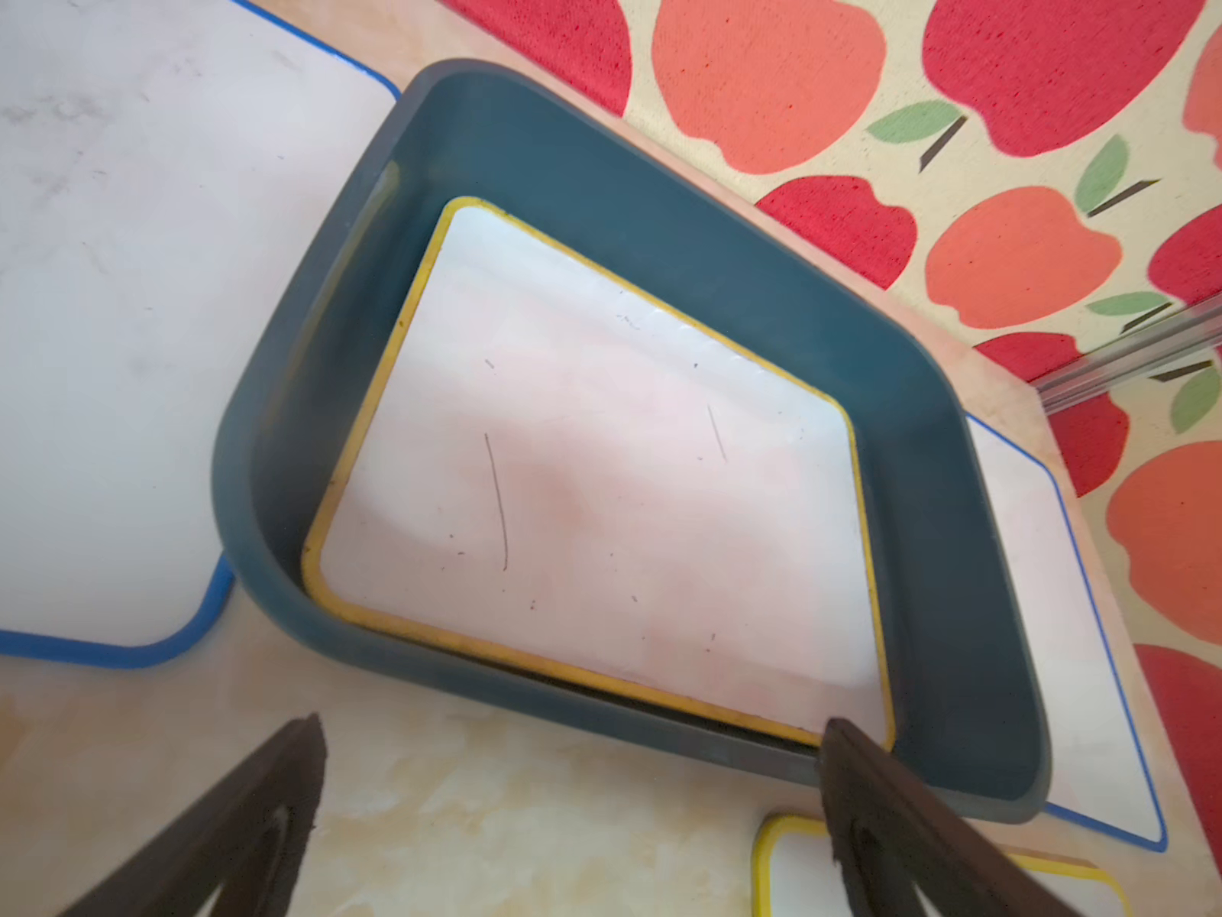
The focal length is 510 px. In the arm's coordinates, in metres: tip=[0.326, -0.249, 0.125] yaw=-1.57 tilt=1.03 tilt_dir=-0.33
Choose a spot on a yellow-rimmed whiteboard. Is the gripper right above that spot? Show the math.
Yellow-rimmed whiteboard: pixel (602, 493)
Spot straight below the gripper: (430, 736)
Offset right in the image ~ 0.066 m
Offset up in the image ~ 0.095 m
Image right, in the arm's axes = (cos(yaw), sin(yaw)) = (cos(-1.57), sin(-1.57)) = (0.001, -1.000)
Image up, in the arm's axes = (-sin(yaw), cos(yaw)) = (1.000, 0.001)
Move = offset right * image right + offset up * image up = 0.066 * (0.001, -1.000) + 0.095 * (1.000, 0.001) = (0.095, -0.066) m
New position = tip + move = (0.326, -0.249) + (0.095, -0.066) = (0.421, -0.315) m
Distance to move = sqrt(0.095**2 + (-0.066)**2) = 0.116 m
Lined up (within 0.02 m)? 0.116 >= 0.02, so no
